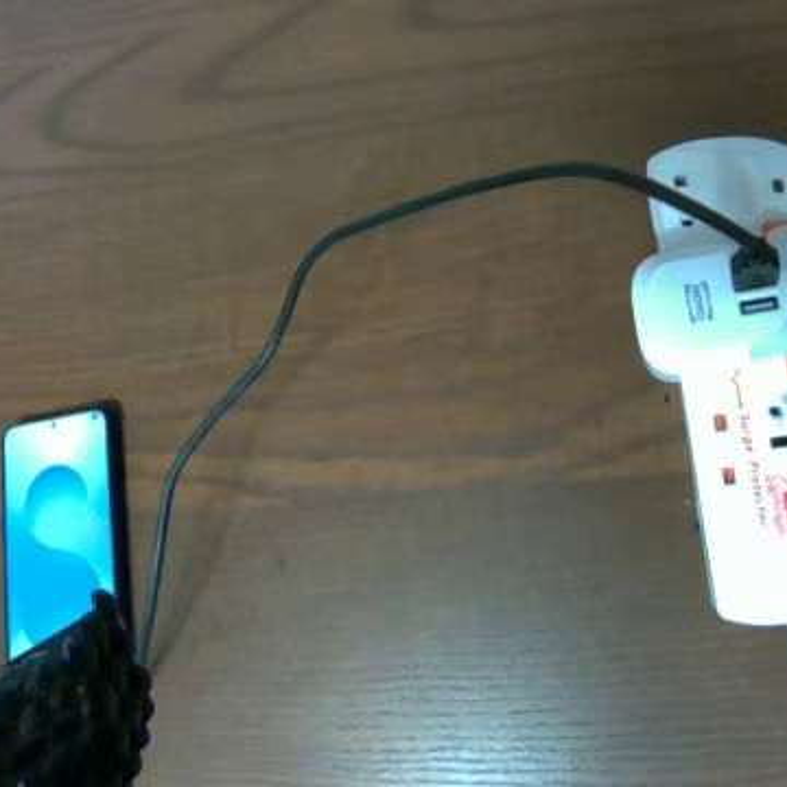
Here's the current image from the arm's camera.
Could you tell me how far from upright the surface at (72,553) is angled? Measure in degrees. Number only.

88

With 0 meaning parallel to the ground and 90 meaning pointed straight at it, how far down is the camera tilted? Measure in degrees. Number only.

69

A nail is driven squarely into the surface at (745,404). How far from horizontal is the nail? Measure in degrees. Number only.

88

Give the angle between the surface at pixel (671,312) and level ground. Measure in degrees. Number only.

9

